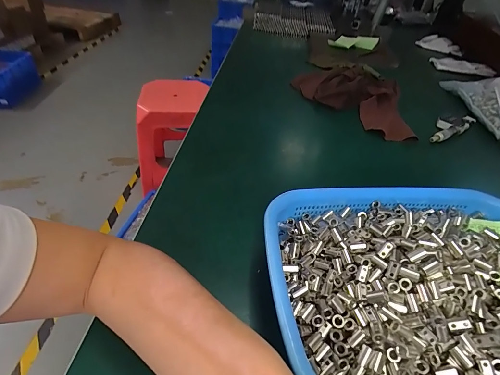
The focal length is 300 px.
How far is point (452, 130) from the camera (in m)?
0.595
